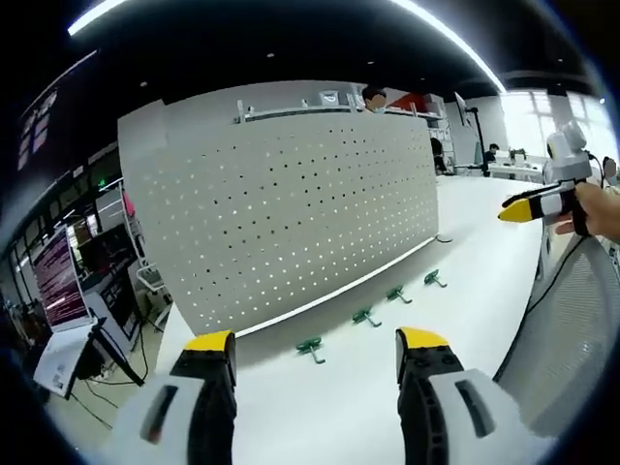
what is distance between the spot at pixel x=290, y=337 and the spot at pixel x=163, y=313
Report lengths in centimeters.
199.0
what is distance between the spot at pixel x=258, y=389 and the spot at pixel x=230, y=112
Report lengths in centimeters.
306.2
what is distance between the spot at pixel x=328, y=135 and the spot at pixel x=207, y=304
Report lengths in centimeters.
38.3
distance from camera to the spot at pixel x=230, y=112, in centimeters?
231.2
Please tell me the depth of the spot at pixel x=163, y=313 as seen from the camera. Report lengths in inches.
60.6
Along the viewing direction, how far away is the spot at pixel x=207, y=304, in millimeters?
319
